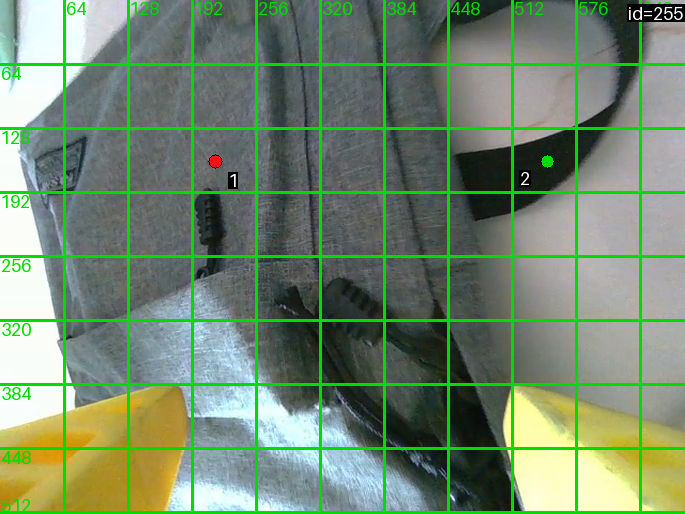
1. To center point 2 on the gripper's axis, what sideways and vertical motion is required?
6.3 centimetres right, 4.0 centimetres up
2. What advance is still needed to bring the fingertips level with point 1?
Approximately 9.7 centimetres
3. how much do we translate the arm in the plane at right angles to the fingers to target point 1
5.2 centimetres left, 3.1 centimetres up
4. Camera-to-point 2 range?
Approximately 13.1 centimetres
